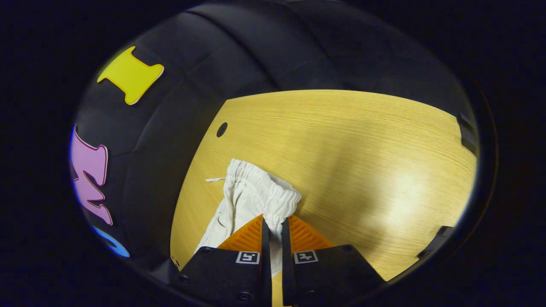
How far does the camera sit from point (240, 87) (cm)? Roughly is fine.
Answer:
Around 46 centimeters
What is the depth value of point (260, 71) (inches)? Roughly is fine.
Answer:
Around 16 inches
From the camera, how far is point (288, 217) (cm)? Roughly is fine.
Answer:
Around 12 centimeters
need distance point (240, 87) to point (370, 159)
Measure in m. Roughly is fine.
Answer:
Around 0.51 meters
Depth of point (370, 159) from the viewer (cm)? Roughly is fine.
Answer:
Around 12 centimeters
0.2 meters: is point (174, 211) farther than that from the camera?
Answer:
Yes
